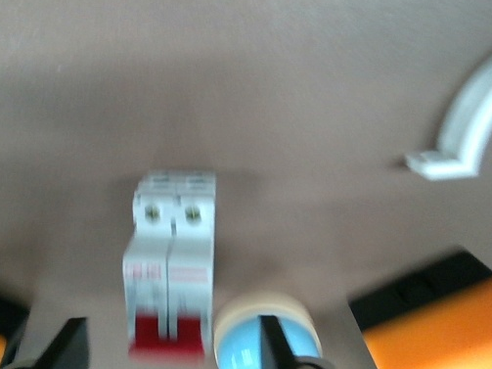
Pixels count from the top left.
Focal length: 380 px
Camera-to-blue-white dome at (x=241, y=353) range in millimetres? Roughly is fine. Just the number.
205

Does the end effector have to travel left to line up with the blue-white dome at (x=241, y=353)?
No

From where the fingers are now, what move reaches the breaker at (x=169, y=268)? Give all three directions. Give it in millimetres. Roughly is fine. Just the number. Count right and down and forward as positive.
[+0, -31, -10]

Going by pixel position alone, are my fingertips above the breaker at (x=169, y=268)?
No

